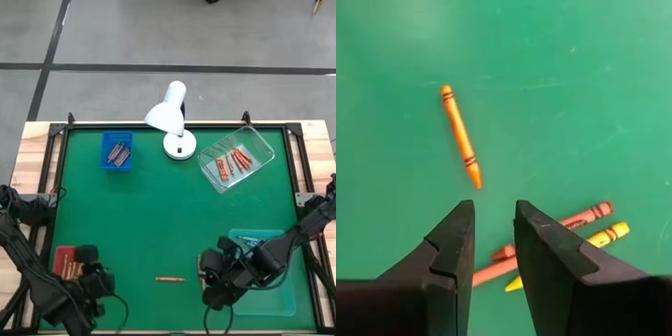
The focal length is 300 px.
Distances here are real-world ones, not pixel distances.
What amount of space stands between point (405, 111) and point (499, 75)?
0.284ft

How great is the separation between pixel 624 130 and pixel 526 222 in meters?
0.173

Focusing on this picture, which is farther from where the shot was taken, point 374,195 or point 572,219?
point 374,195

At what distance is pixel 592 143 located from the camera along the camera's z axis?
0.236 meters

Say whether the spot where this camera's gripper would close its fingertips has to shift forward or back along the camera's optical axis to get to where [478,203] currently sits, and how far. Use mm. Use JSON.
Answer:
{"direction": "forward", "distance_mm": 121}

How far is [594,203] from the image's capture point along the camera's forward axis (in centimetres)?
22.4

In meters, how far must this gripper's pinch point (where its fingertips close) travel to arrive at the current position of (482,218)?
0.120

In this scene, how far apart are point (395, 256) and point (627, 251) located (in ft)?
0.546

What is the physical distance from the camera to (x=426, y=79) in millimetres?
262

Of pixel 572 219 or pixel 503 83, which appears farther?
pixel 503 83

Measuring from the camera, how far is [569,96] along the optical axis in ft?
0.811

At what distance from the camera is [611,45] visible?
0.256 meters

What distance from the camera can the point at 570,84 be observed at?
25.0 cm

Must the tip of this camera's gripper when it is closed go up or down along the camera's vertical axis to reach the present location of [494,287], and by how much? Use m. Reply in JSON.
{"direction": "down", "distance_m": 0.066}

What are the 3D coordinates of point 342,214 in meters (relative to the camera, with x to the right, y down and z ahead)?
(-0.133, 0.038, 0.237)

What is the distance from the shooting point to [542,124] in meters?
0.243

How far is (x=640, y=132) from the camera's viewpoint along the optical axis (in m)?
0.235

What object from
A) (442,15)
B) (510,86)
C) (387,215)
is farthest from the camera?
(442,15)

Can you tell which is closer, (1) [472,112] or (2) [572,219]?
(2) [572,219]

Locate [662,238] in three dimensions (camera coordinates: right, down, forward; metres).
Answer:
(0.105, 0.047, 0.215)

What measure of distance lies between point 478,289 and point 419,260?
0.166 meters

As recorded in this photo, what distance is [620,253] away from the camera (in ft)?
0.704

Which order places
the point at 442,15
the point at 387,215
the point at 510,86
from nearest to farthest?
the point at 387,215 < the point at 510,86 < the point at 442,15

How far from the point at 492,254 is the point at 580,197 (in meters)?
0.075

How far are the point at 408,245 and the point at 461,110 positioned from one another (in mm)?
116

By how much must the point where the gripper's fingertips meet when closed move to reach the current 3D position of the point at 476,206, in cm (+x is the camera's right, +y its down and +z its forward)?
(-2.0, 1.2, 12.0)

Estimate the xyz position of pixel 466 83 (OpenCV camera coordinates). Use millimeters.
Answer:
(-32, -72, 258)
